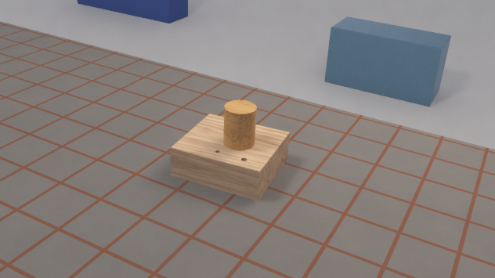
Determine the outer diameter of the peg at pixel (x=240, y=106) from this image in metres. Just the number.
0.037
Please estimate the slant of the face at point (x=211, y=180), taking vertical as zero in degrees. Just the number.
0
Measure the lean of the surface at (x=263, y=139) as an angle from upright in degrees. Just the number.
90
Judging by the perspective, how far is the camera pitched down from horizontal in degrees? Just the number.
29
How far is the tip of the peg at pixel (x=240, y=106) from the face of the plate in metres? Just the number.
0.047
